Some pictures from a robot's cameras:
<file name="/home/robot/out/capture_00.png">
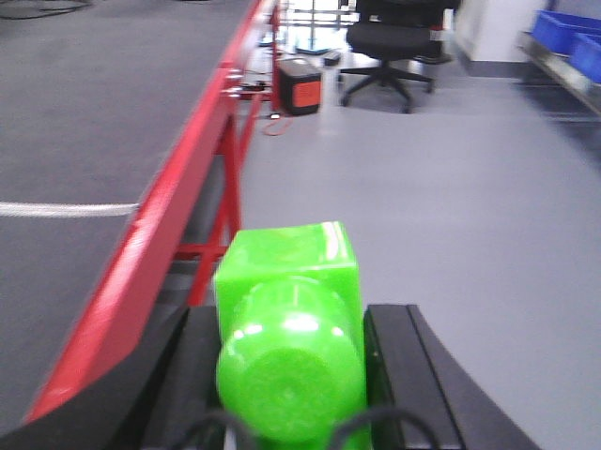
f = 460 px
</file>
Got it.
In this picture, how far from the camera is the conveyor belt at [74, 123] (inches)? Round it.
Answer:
36 inches.
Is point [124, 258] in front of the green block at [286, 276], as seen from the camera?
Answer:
No.
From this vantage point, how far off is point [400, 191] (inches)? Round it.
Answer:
84 inches.
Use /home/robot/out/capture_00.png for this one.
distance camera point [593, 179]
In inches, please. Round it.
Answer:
87 inches.
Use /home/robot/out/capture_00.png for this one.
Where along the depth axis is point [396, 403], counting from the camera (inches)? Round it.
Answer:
3 inches.
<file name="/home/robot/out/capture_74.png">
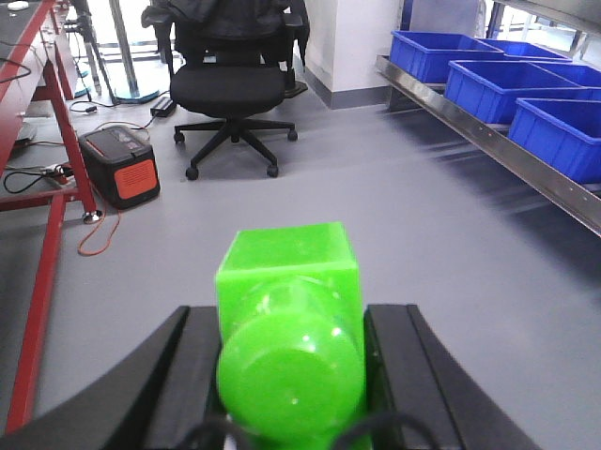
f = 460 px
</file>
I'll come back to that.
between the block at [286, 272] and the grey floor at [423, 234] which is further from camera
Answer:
The grey floor.
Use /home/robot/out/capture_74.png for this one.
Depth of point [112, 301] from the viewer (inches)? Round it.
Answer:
61 inches.
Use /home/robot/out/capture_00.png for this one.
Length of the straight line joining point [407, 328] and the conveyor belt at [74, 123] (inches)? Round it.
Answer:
37 inches.
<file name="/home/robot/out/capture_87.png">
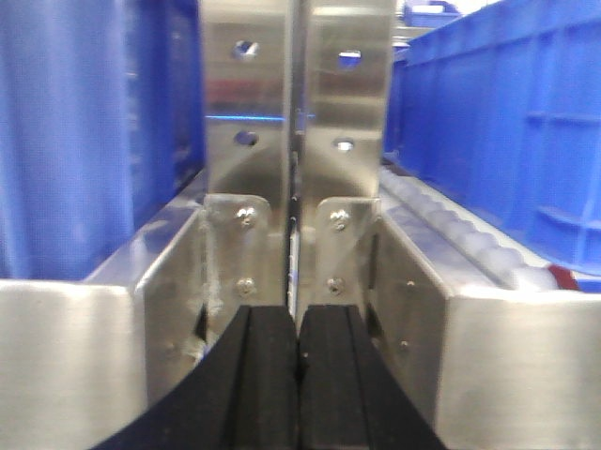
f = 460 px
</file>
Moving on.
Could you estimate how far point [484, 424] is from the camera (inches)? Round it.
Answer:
7 inches.
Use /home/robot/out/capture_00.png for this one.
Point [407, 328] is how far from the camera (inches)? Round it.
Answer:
4 inches.
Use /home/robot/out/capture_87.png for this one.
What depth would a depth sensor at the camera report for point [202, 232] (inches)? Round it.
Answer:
11 inches.
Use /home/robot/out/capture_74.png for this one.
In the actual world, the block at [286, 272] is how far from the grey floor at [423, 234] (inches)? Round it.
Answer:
72 inches.
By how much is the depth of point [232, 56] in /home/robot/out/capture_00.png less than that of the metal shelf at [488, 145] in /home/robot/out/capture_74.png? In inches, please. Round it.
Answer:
23 inches.
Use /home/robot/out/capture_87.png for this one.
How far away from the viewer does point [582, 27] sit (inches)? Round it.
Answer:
10 inches.
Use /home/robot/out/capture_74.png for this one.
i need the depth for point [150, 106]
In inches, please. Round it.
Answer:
111 inches.
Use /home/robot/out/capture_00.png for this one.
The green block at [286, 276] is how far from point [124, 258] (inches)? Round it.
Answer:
20 inches.
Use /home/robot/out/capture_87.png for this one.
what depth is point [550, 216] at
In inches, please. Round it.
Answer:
11 inches.
